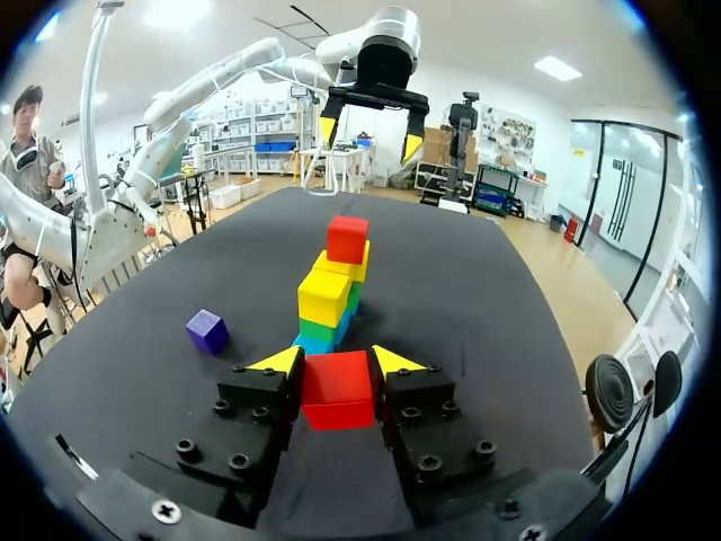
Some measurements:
Report the depth value at pixel <515, 319>. A rough figure will do.
Depth: 26 cm.

How much extra depth does pixel <432, 169> have over pixel <281, 330>? A rough figure will do.
Pixel <432, 169> sits 315 cm further back.

Can you see whether pixel <392, 104> or pixel <316, 387> is farther from the camera?
Pixel <392, 104> is more distant.

So how far away from us is pixel <438, 196> in this picture? A rough figure will do.
Approximately 338 cm.

